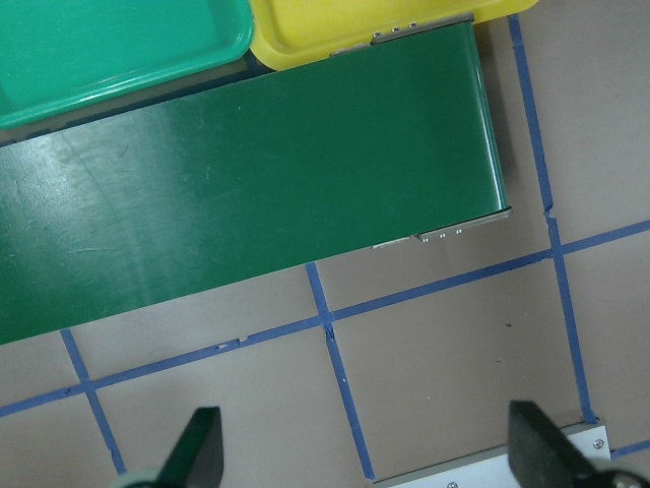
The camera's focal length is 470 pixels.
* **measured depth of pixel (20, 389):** 46.6 centimeters
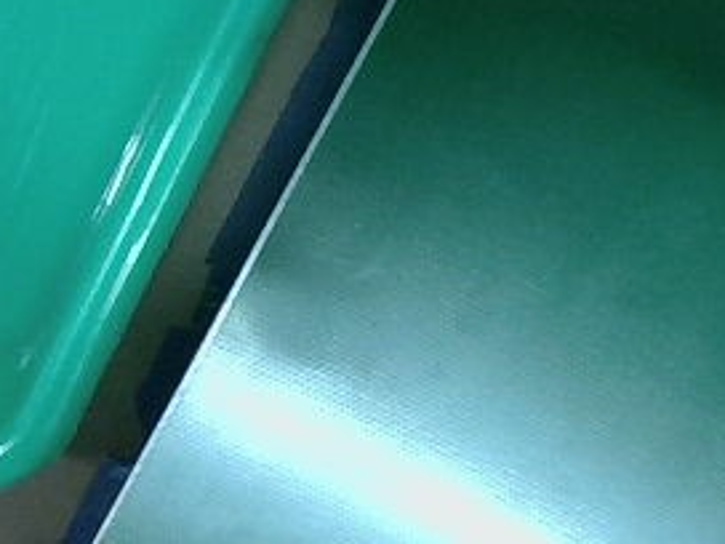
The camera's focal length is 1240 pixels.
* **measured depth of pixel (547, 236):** 19.1 centimeters
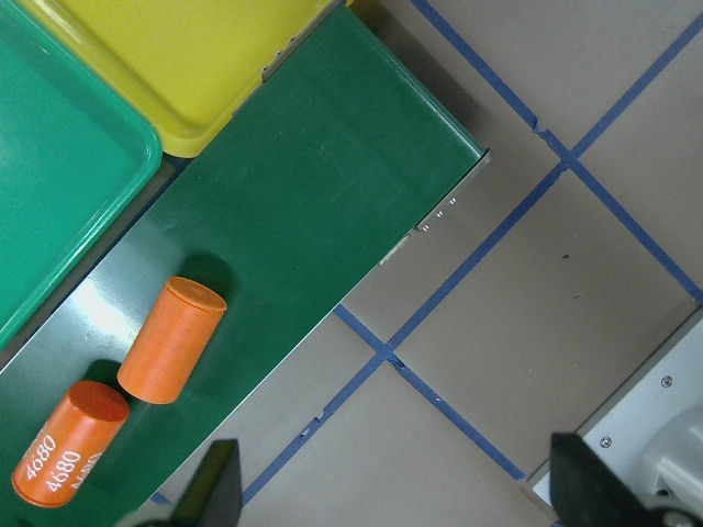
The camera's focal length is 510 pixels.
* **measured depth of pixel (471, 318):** 46.8 centimeters
